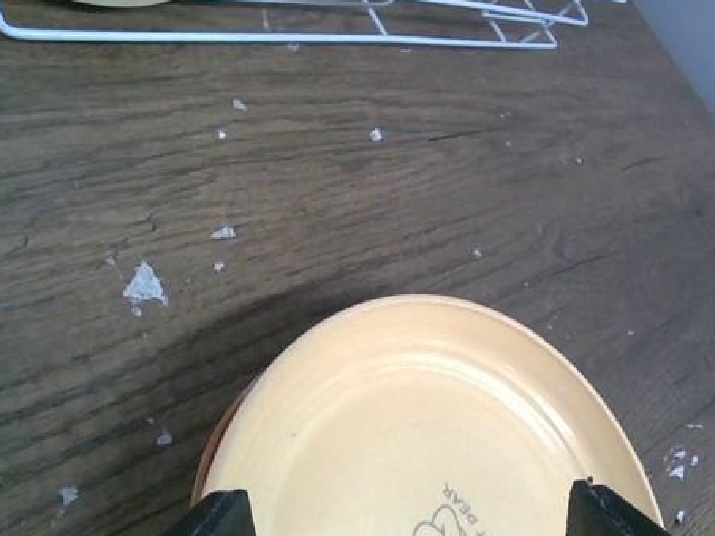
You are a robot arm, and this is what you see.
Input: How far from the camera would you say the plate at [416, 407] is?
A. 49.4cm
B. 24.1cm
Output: B
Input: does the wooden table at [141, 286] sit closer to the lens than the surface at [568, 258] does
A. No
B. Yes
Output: B
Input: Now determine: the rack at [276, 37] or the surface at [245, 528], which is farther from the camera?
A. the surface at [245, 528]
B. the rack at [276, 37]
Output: B
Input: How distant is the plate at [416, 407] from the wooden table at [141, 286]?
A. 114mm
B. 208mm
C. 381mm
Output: A
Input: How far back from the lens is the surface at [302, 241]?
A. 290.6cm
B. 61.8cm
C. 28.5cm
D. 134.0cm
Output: C
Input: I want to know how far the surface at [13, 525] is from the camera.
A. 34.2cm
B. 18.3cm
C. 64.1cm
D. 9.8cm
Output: B
